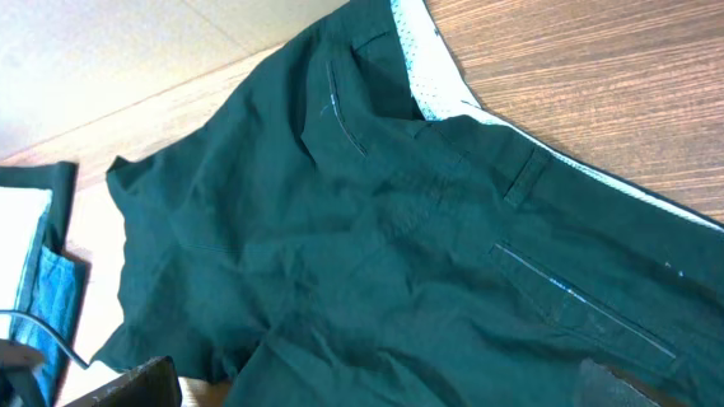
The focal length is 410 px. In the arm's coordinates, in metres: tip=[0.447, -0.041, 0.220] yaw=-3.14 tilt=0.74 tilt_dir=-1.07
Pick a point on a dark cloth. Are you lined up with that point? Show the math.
Dark cloth: at (388, 266)
Where the gripper would land if it went straight down: (512, 335)
Error right in the picture ≈ -0.099 m
Error up in the picture ≈ 0.054 m
Picture right, in the arm's axes = (cos(yaw), sin(yaw)) = (cos(-3.14), sin(-3.14)) = (-1.000, -0.002)
Picture up, in the arm's axes = (-sin(yaw), cos(yaw)) = (0.002, -1.000)
Move = error right × picture right + error up × picture up = -0.099 × (-1.000, -0.002) + 0.054 × (0.002, -1.000) = (0.099, -0.054) m
Goal = tip + move = (0.447, -0.041) + (0.099, -0.054) = (0.546, -0.095) m
Length of the move = √(0.099² + (-0.054)²) = 0.113 m
Lined up (within 0.02 m)? 0.113 ≥ 0.02, so no
